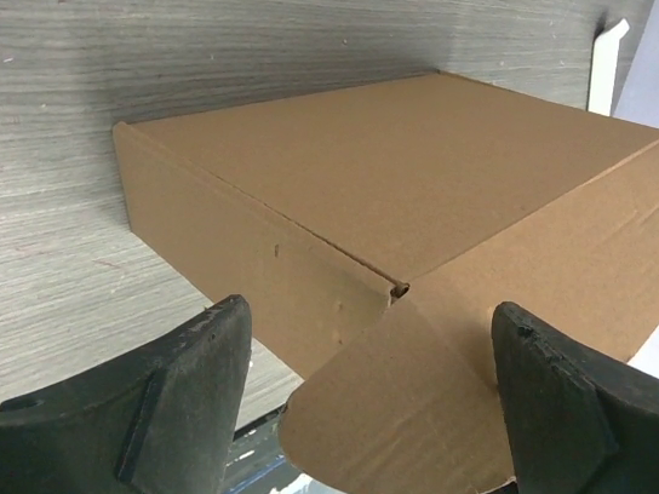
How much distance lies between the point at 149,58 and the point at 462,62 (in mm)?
271

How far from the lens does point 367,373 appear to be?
0.14 meters

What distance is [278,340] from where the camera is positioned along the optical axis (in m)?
0.21

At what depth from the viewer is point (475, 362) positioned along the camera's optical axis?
141 mm

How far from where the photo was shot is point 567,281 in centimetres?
17.3

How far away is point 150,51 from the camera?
258 mm

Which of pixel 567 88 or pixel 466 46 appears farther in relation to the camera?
pixel 567 88

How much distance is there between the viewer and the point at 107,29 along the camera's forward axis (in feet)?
0.79

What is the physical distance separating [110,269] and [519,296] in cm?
22.2

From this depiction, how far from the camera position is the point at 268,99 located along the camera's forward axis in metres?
0.32

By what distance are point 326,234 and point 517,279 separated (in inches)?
2.54

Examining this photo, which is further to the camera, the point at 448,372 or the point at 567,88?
the point at 567,88

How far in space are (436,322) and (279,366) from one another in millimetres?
311

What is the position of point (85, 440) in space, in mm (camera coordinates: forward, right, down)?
(67, -30, 24)

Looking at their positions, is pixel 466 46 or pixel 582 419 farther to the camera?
pixel 466 46

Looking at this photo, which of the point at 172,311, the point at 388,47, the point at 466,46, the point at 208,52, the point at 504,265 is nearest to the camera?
the point at 504,265

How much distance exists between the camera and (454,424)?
0.427 ft

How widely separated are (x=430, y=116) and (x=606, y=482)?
9.85 inches

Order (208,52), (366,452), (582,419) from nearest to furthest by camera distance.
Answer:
(582,419) < (366,452) < (208,52)

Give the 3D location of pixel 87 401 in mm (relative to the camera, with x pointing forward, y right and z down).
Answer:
(75, -33, 21)

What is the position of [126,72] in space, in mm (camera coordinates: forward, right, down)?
(254, -95, -83)

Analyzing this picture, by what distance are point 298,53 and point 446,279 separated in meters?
0.21

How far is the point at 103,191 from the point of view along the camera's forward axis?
0.27 metres
